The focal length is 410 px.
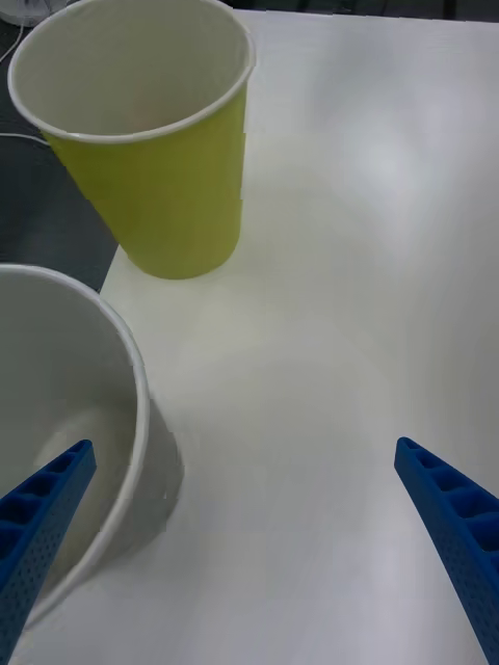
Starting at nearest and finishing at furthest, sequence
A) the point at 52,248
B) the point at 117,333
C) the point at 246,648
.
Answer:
the point at 117,333 → the point at 246,648 → the point at 52,248

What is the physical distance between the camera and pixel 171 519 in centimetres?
40.3

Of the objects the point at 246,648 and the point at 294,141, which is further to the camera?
the point at 294,141

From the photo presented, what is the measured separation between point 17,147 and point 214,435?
6.158ft

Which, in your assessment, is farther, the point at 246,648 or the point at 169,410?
the point at 169,410

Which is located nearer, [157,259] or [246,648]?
[246,648]

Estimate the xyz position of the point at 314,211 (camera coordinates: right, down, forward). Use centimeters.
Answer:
(9.1, -16.9, 55.9)

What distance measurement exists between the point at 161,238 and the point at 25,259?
1.31 meters

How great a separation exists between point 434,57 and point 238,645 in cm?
87.9

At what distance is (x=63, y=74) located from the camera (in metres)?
0.40

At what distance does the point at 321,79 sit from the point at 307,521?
0.67m

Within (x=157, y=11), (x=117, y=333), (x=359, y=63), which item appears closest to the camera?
(x=117, y=333)

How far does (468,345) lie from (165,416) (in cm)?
35.3

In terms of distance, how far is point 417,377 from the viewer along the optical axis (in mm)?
453

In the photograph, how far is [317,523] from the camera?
0.39 meters

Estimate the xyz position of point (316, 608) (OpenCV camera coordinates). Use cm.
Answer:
(6.1, 24.6, 36.3)

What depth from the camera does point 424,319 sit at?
19.02 inches

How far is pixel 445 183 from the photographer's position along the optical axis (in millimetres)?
572

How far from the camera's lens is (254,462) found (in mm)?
421

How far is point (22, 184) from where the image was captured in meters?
1.66

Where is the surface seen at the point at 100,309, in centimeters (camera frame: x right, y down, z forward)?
(-8.6, -1.5, 23.8)

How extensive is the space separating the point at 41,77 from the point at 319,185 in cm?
35.8

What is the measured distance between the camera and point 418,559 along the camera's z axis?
37.6cm
